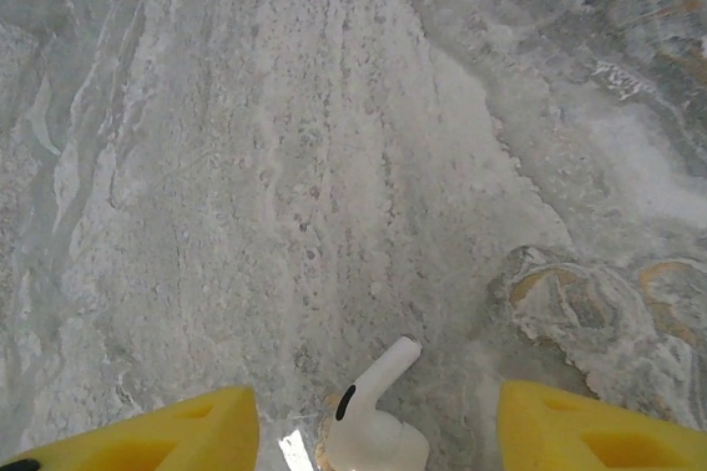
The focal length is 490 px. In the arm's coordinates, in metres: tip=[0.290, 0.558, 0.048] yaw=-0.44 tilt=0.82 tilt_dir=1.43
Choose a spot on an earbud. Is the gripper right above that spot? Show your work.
Earbud: at (368, 444)
Going straight down, the gripper lands at: (406, 402)
Error right in the image ≈ -0.006 m
Error up in the image ≈ -0.008 m
Image right, in the arm's axes = (cos(yaw), sin(yaw)) = (cos(-0.44), sin(-0.44)) = (0.905, -0.426)
Image up, in the arm's axes = (-sin(yaw), cos(yaw)) = (0.426, 0.905)
Move = error right × image right + error up × image up = -0.006 × (0.905, -0.426) + (-0.008) × (0.426, 0.905) = (-0.009, -0.005) m
Target = tip + move = (0.290, 0.558) + (-0.009, -0.005) = (0.281, 0.553) m
Distance to move = √((-0.009)² + (-0.005)²) = 0.010 m
Lined up (within 0.02 m)? 0.010 < 0.02, so yes
